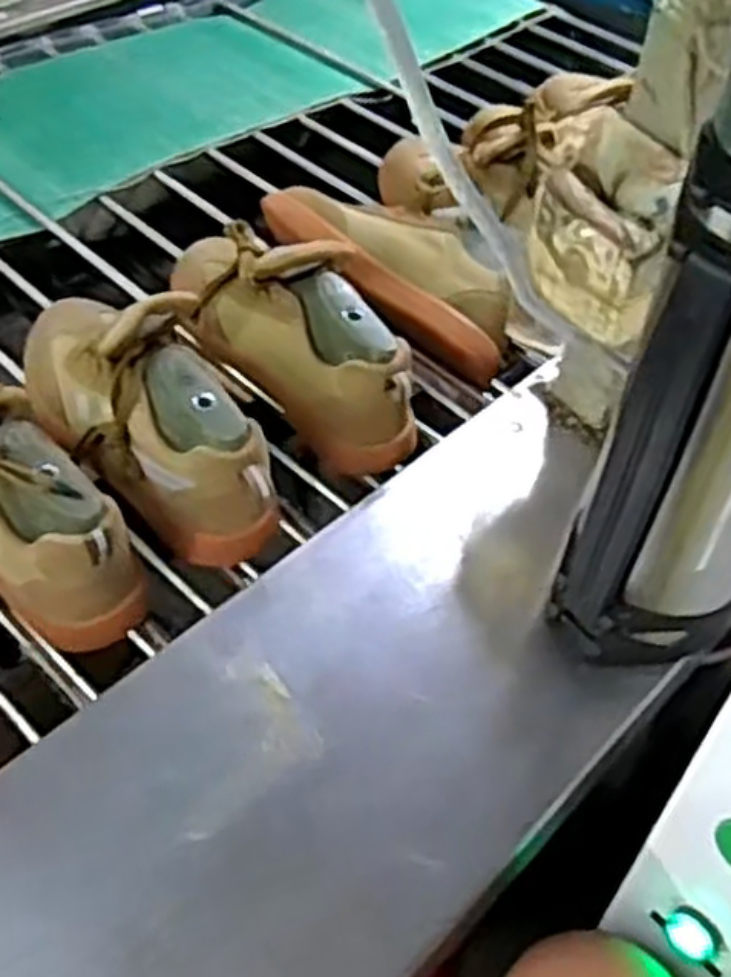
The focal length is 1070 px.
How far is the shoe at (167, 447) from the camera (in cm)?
79.9
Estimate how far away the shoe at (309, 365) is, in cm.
87.0
